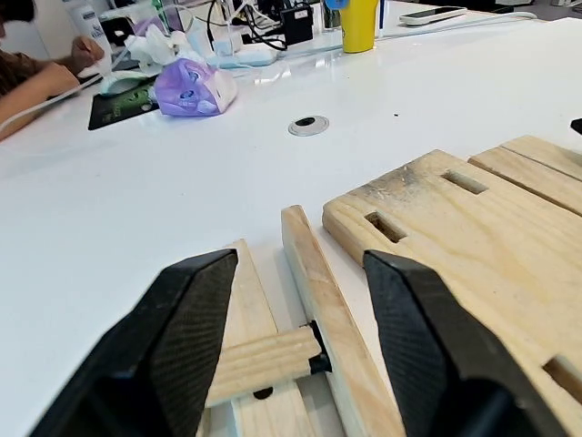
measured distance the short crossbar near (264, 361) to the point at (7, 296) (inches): 10
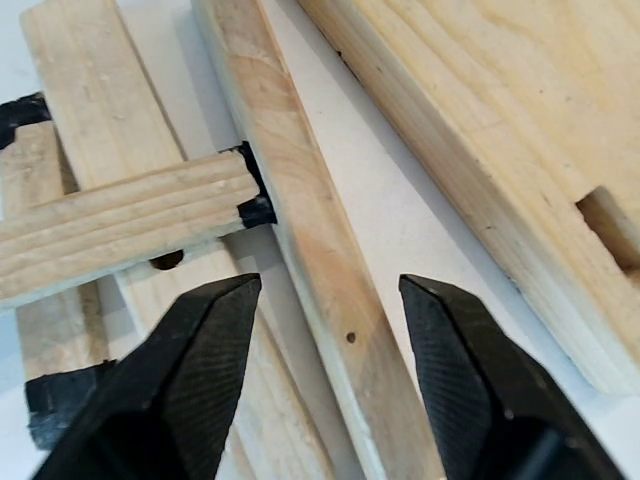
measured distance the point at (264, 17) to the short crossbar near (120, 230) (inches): 4
